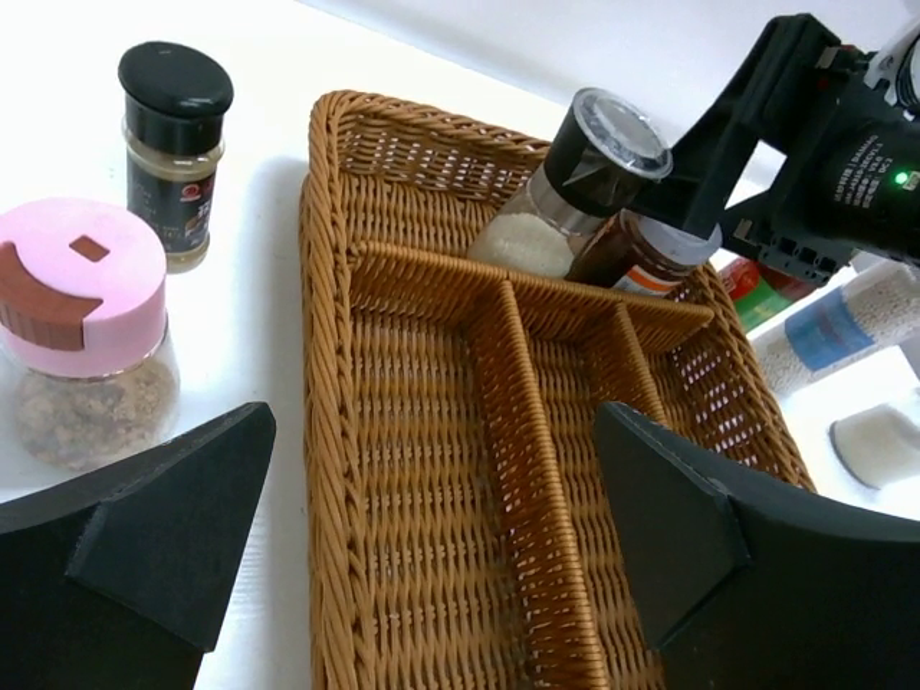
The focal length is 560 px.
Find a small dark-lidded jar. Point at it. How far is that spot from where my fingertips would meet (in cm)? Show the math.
Where the fingertips would meet: pixel (431, 415), depth ≈ 14.9 cm
Small dark-lidded jar: pixel (177, 89), depth ≈ 21.2 cm
Ahead = object depth − fingertip depth = 21.2 − 14.9 = 6.3 cm
Right of the fingertips ≈ -9.9 cm
Down from the fingertips ≈ -11.7 cm
Distance = √(ahead² + right² + down²) = √(6.3² + (-9.9)² + (-11.7)²) = 16.6 cm
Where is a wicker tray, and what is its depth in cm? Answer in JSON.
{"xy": [467, 567], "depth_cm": 27.2}
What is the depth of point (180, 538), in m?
0.100
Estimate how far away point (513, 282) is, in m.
0.312
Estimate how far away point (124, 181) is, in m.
0.304
